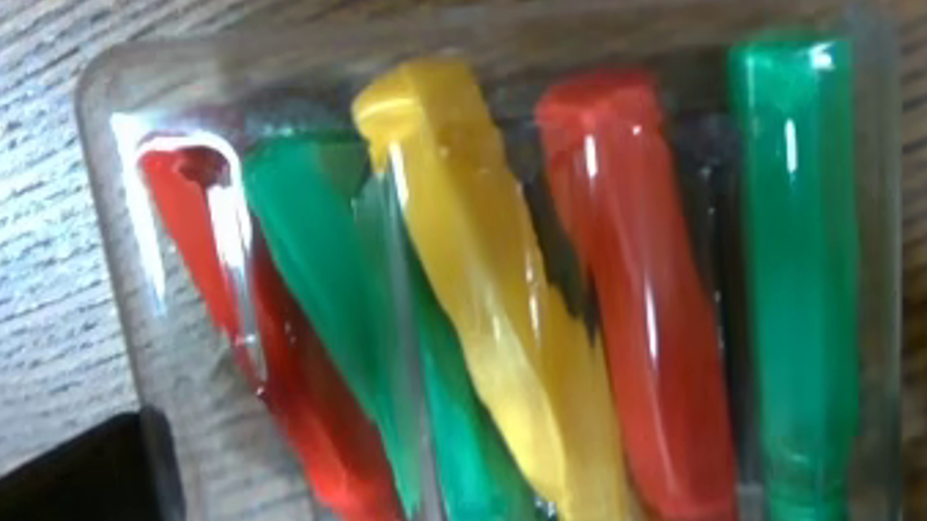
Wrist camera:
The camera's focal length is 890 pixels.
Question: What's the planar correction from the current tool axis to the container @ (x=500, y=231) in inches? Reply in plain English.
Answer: Aiming the tool tip at the container @ (x=500, y=231) without moving forward requires 0.3 inches left and 1.3 inches up.

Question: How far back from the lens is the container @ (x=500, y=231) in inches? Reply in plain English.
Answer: From the viewpoint of this photo, the container @ (x=500, y=231) is 3.0 inches away.

